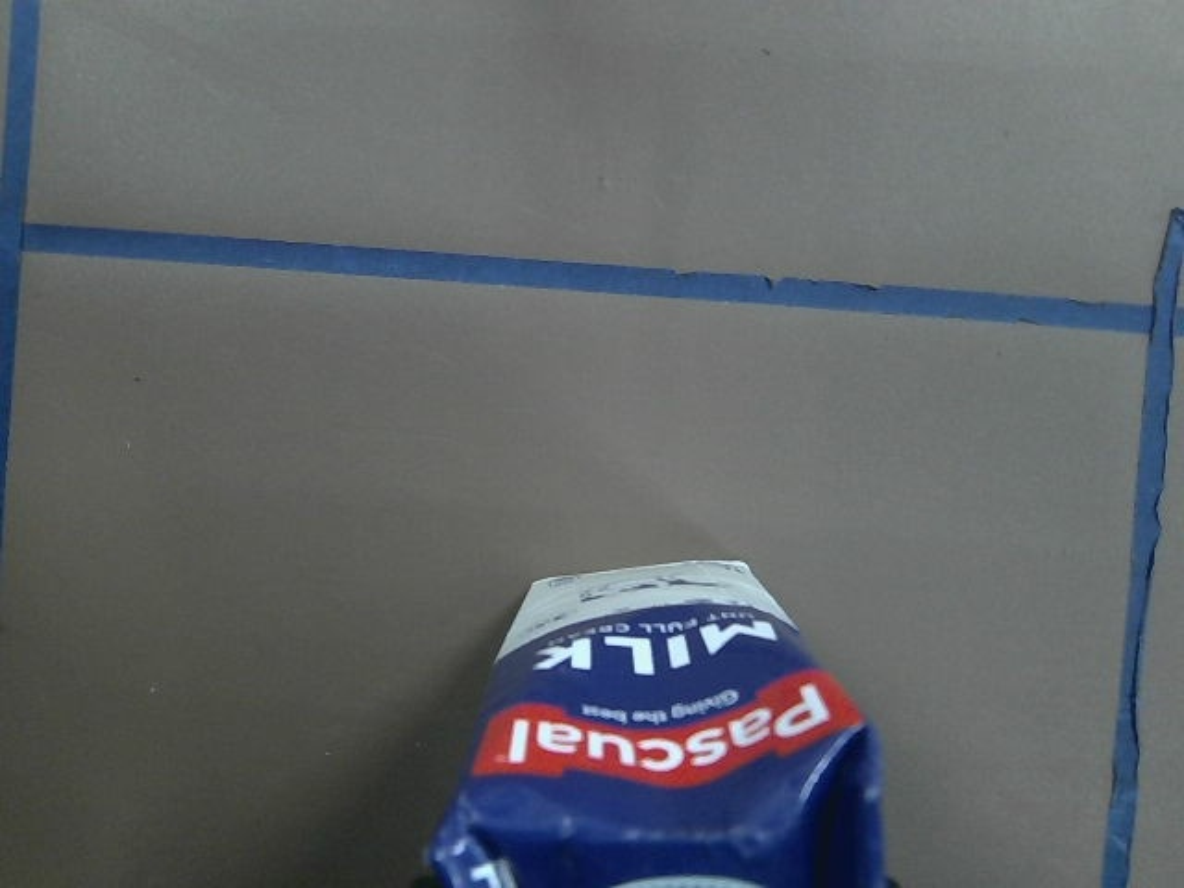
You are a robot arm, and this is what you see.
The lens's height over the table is 0.296 metres.
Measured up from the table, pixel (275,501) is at 0.000 metres.
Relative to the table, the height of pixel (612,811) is 0.175 metres.
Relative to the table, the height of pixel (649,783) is 0.169 metres.
